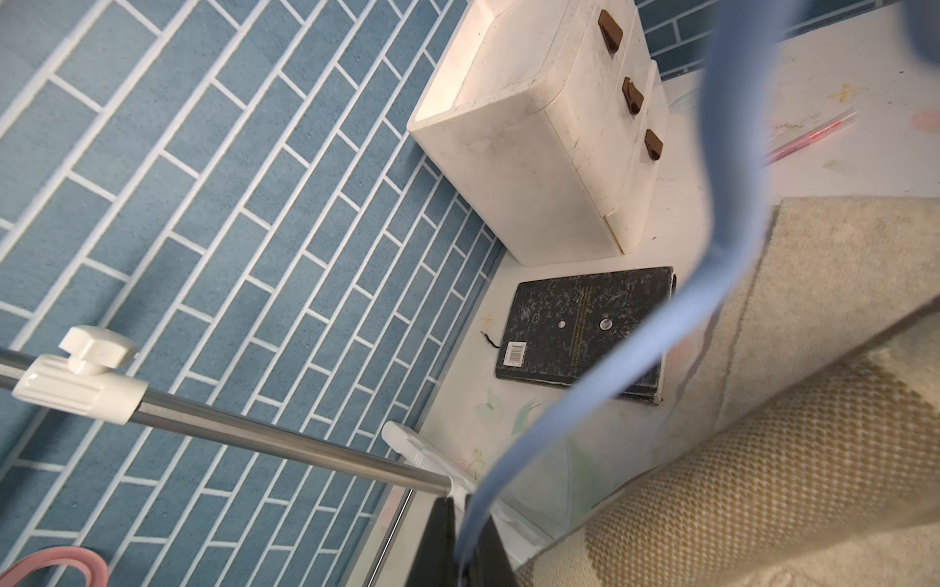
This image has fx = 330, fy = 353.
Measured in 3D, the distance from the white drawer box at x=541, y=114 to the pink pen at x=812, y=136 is 32.0 cm.
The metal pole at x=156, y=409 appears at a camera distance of 21.8 cm.
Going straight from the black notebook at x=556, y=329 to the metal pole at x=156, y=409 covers 40.7 cm.
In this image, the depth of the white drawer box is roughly 32.4 cm.
